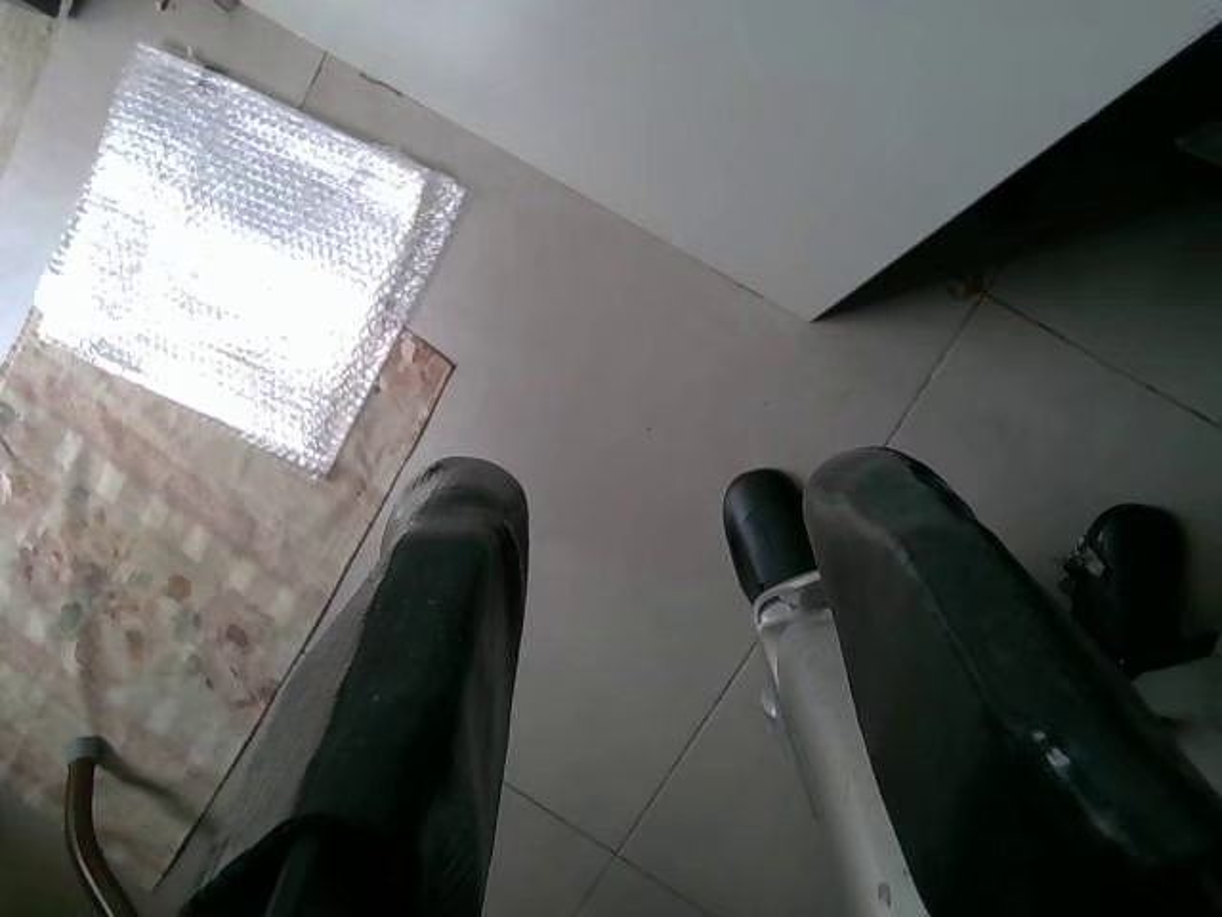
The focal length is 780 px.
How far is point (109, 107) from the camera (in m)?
0.708
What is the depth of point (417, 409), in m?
0.698
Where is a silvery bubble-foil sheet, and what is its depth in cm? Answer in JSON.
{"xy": [249, 266], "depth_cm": 69.8}
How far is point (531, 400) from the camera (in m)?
0.684
